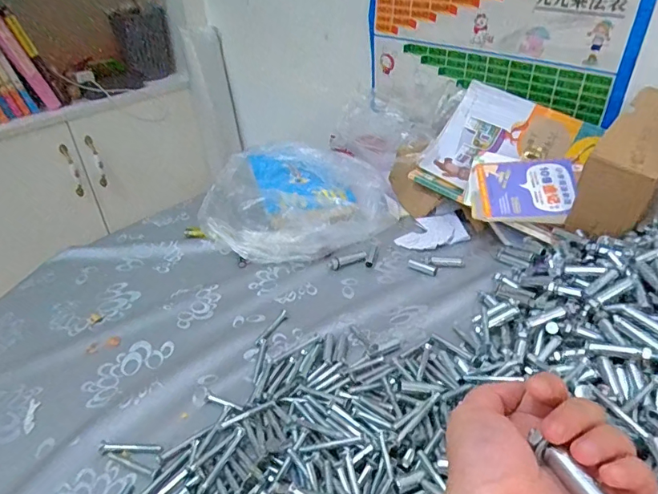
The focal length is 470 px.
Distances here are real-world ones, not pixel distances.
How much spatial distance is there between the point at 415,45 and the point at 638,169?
47.9cm

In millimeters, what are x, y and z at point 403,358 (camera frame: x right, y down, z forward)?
(77, 114, 482)

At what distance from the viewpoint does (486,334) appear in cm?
50.0

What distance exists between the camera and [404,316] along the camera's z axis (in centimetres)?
54.2

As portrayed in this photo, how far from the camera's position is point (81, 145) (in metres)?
1.227

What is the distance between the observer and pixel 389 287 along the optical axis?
593mm

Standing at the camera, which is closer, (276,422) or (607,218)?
(276,422)

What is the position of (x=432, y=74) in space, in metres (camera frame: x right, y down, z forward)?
(0.189, -0.314, 0.855)

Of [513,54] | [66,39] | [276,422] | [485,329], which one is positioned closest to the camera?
[276,422]

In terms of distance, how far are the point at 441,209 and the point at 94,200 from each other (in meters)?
1.034

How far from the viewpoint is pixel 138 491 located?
1.265 ft

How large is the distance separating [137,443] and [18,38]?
1.131 metres

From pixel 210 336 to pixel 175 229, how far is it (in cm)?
24.9

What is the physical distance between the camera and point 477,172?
643mm

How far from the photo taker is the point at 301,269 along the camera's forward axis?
62.7cm

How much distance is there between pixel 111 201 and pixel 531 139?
111.8 centimetres

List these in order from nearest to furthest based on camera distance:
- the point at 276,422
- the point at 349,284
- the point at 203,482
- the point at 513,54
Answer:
the point at 203,482 → the point at 276,422 → the point at 349,284 → the point at 513,54

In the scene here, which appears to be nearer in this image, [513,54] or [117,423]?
[117,423]

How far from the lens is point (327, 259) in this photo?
63.3 cm

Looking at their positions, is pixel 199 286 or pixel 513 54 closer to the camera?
pixel 199 286

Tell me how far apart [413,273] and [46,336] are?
1.481ft

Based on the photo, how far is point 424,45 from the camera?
83.9 centimetres

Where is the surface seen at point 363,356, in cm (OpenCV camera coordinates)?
(3.6, 11.4, 48.8)
